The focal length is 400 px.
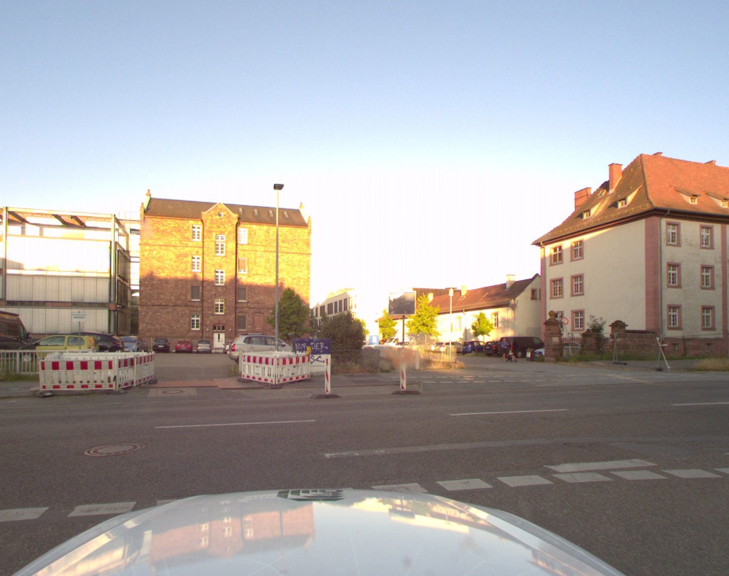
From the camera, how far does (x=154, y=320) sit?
47532 mm

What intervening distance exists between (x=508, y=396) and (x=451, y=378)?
4847mm

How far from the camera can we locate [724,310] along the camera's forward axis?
125 ft

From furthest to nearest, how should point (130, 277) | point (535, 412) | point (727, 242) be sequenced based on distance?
point (130, 277) → point (727, 242) → point (535, 412)

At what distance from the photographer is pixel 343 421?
7.18 m

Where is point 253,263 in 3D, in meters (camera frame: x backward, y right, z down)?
(-53.26, -15.34, -3.30)

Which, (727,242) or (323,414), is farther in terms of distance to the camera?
(727,242)

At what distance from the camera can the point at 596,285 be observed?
4000cm

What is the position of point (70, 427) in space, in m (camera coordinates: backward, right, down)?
(-6.00, -5.03, 2.33)

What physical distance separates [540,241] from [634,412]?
39.2 metres

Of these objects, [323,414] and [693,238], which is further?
[693,238]

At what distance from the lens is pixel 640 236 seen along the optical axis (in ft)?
122

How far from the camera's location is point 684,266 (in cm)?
3684

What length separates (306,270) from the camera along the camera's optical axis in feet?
183

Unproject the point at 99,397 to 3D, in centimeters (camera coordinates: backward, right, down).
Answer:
(-995, -737, 296)

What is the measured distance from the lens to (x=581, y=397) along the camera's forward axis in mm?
11538

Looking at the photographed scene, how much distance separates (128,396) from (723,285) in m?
45.6

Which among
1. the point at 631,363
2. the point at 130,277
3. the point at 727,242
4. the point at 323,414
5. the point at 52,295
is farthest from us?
the point at 130,277

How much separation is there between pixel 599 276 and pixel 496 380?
93.2ft

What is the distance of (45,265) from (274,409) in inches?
1985

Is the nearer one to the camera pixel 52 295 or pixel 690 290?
pixel 690 290

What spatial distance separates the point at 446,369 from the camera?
68.5 feet

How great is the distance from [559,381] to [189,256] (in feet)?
151
